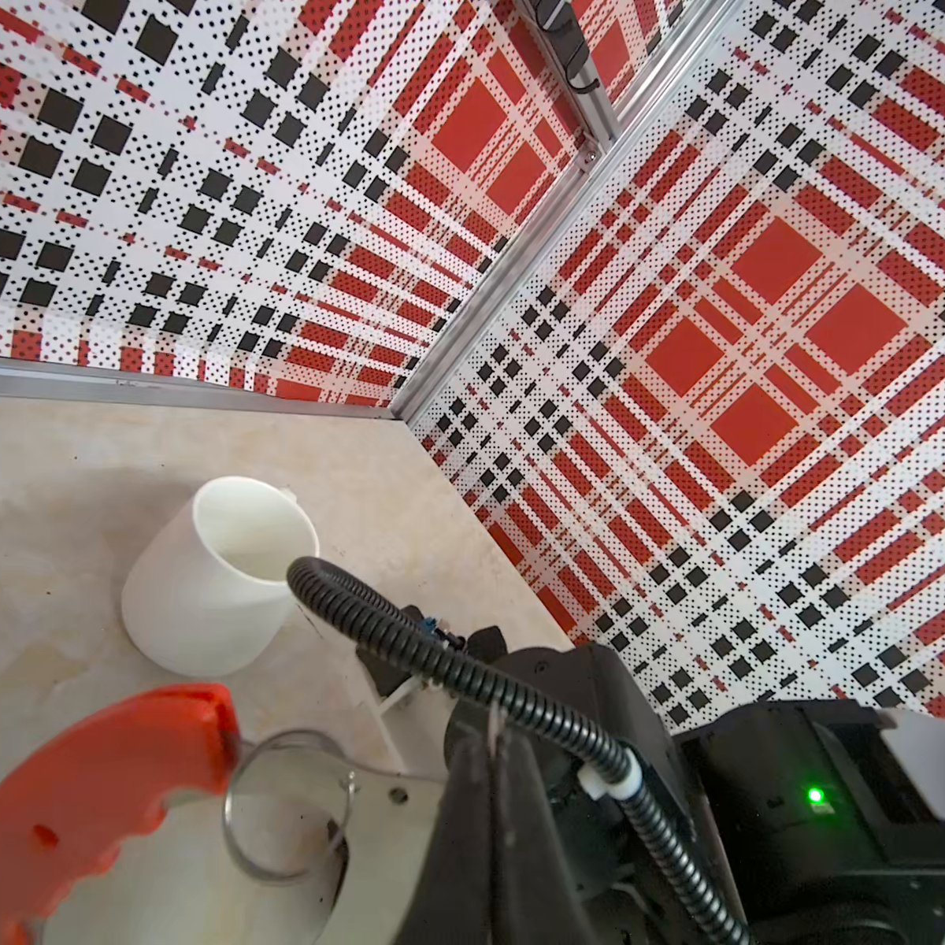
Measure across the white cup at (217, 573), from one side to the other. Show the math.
Real size ≈ 8.5 cm
Edge pixels: (161, 532), (283, 621)
Size in pixels = √((283 - 161)² + (621 - 532)²) = 151 px
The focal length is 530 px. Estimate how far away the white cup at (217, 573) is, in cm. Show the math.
Distance = focal length · real size / size in pixels = 530 · 8.5 / 151 = 29.8 cm
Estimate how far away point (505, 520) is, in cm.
79.7
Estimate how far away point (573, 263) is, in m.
0.733
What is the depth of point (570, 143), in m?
0.662
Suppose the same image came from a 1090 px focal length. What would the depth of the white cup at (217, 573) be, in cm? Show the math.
Distance = focal length · real size / size in pixels = 1090 · 8.5 / 151 = 61.4 cm
